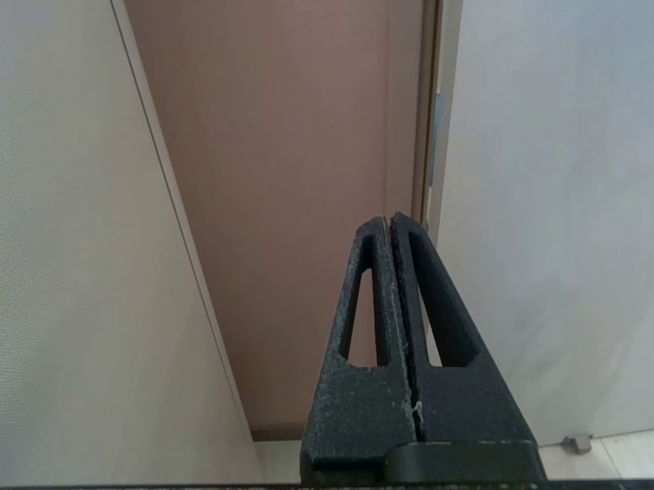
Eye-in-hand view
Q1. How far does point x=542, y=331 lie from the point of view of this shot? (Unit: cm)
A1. 66.6 cm.

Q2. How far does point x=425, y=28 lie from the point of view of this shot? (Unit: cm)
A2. 44.8 cm.

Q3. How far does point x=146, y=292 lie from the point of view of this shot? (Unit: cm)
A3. 39.5 cm.

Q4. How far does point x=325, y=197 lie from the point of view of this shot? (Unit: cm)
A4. 59.8 cm.

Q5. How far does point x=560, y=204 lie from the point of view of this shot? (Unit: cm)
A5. 53.4 cm.

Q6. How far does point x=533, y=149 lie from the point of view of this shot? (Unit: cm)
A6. 49.0 cm.

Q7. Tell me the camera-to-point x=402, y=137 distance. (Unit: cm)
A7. 53.2 cm.

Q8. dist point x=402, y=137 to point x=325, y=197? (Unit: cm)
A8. 13.1 cm.

